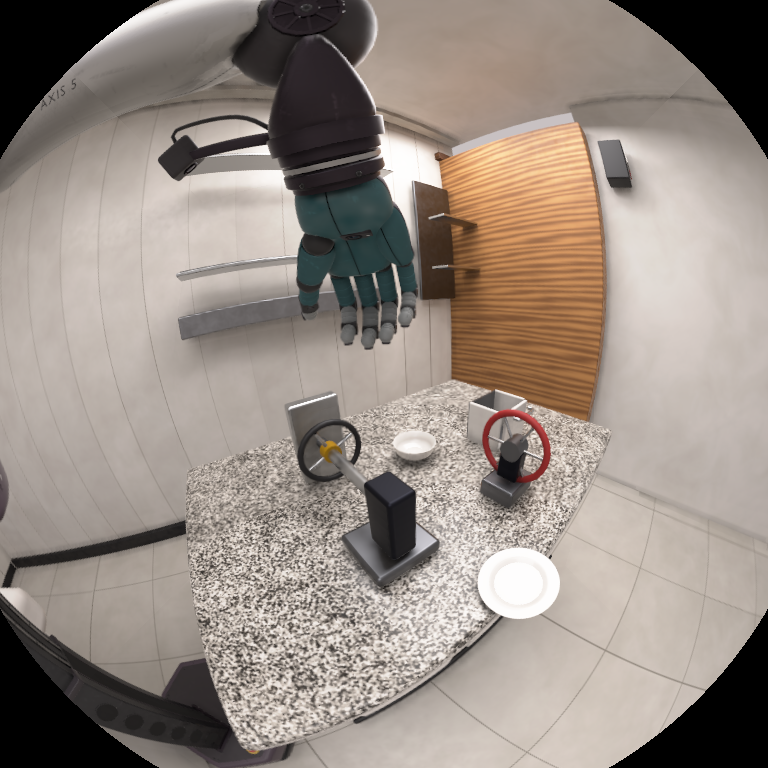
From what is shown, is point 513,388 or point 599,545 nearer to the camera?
point 599,545

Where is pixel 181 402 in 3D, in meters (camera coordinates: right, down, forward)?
(-1.211, 0.111, 1.285)

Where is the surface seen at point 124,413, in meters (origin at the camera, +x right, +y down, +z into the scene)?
(-1.545, 0.176, 1.058)

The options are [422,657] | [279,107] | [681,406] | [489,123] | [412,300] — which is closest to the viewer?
[279,107]

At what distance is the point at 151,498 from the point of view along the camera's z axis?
121.5 centimetres

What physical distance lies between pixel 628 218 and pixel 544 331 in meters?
1.102

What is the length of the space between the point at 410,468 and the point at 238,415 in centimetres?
125.3

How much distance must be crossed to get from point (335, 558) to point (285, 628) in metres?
0.194

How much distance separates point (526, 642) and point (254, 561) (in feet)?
4.087

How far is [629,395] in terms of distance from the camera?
1.357 metres

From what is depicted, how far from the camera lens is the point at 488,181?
1623mm

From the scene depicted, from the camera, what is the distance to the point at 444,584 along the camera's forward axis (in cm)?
40.5

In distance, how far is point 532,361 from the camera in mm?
1850

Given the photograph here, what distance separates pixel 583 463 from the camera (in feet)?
2.179

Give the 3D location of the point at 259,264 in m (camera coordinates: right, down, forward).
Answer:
(-0.613, -0.588, 1.134)

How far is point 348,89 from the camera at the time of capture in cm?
6.4

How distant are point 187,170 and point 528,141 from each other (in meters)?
2.325

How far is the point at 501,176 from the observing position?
151.6 centimetres

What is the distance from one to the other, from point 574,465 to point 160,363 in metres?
1.980

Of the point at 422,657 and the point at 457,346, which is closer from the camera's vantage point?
the point at 422,657

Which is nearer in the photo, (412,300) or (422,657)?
(412,300)

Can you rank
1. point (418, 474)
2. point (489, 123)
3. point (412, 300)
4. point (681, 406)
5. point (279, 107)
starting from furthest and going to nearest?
1. point (489, 123)
2. point (681, 406)
3. point (418, 474)
4. point (412, 300)
5. point (279, 107)

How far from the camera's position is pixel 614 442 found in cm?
150.2
